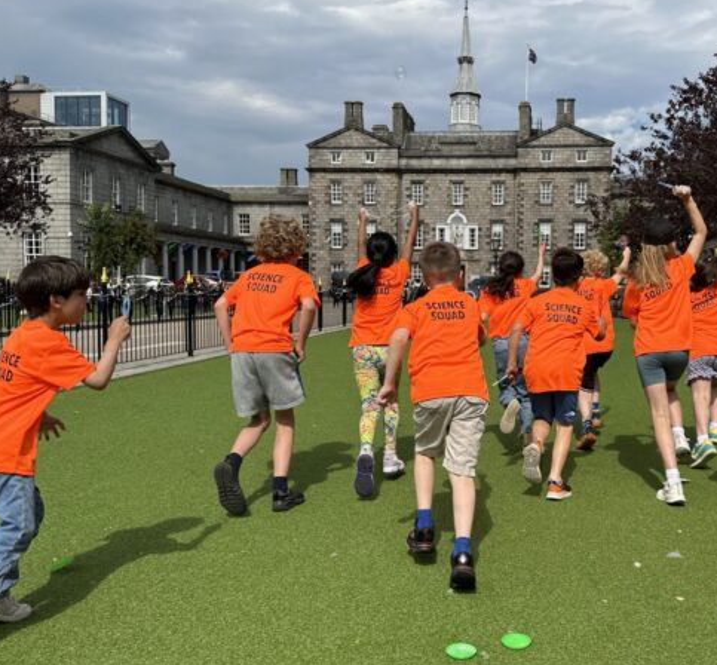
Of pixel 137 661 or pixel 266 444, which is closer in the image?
pixel 137 661

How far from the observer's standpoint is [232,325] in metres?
4.93

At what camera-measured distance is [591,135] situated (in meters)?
65.6

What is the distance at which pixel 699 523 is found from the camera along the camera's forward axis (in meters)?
4.72

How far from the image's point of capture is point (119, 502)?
5.06 meters

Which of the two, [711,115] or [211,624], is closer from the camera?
[211,624]

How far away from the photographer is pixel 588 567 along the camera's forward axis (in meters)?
3.94

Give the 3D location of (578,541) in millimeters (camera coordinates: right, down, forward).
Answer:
(1259, 1195, 4361)

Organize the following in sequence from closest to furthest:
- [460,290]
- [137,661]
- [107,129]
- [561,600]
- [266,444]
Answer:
[137,661]
[561,600]
[460,290]
[266,444]
[107,129]

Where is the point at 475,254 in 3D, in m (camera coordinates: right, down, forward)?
(10.49, -6.96, 68.07)

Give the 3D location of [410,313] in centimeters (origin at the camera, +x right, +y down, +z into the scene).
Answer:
(27, -10, 398)

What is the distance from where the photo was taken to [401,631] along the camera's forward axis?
10.5 feet

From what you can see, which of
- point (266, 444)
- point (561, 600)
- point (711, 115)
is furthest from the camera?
point (711, 115)

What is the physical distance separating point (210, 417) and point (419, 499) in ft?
15.4

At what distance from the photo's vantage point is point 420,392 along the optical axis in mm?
3979

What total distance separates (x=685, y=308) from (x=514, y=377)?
4.59 feet

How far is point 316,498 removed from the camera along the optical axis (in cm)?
524

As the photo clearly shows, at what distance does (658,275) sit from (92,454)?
4.65 meters

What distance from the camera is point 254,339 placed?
15.7ft

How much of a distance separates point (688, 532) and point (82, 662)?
3425mm

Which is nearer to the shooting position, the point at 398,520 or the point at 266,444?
the point at 398,520

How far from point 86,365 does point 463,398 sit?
6.03 feet

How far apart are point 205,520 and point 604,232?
42542 mm
